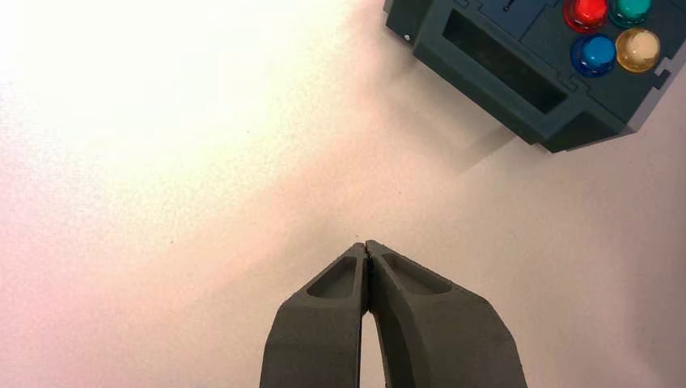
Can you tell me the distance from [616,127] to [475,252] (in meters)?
0.146

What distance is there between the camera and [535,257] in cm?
32.7

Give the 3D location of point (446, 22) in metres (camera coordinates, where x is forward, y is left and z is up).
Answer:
(0.249, -0.075, 0.125)

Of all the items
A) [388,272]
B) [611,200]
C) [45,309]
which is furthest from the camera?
[611,200]

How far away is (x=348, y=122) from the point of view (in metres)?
0.325

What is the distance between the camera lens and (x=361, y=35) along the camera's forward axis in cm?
33.1

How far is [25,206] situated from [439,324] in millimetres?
373

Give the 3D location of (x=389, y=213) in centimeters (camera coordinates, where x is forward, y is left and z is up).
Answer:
(32.1, -4.3, -1.5)

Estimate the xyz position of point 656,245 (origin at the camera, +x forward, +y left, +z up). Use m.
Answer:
(0.336, -0.304, -0.047)

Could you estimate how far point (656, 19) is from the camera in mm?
258

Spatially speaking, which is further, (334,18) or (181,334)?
(334,18)

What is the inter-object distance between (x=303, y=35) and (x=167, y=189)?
0.619ft

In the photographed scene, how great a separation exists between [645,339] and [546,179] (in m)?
0.178

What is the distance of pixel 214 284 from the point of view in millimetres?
307

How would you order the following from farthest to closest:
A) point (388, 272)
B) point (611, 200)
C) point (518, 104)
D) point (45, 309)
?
point (611, 200) > point (45, 309) > point (518, 104) > point (388, 272)

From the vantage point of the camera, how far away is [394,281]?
0.097 meters

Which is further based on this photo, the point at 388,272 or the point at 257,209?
the point at 257,209

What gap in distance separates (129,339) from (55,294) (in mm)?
74

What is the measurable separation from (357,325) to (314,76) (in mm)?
288

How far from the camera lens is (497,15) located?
0.250m

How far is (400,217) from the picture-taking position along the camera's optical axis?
322mm

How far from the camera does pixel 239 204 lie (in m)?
0.313
